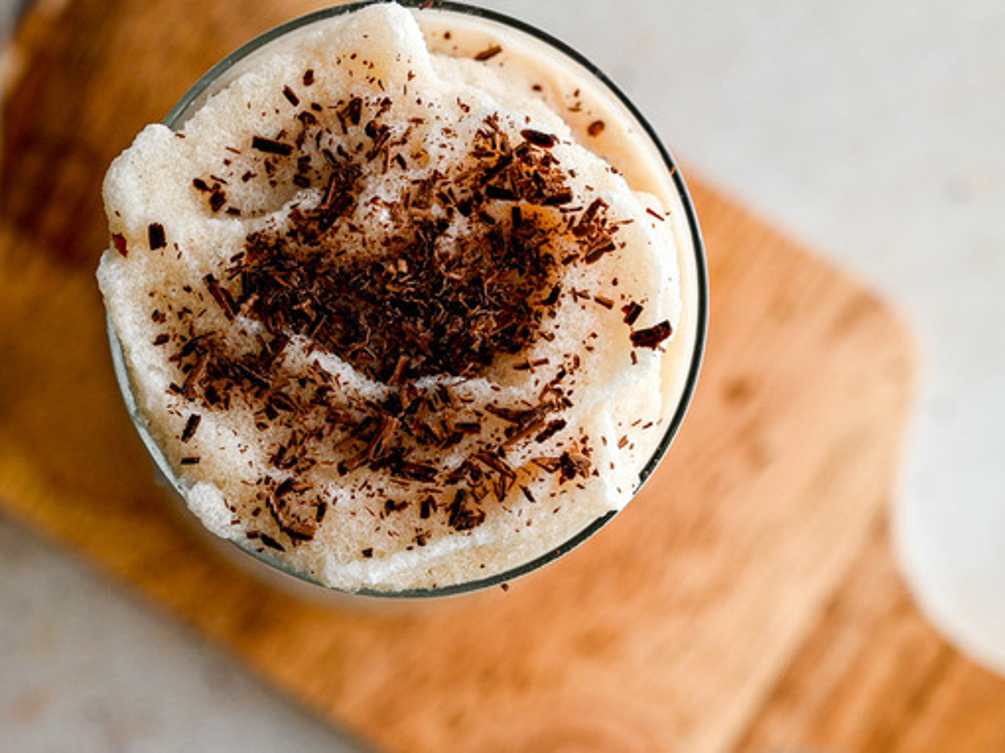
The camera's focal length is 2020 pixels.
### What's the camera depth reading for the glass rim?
11.1 inches.

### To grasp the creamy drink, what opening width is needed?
3.2 inches.

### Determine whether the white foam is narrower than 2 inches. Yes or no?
No.

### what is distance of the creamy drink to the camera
10.6 inches.

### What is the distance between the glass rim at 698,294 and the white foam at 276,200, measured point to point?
2.4 inches.

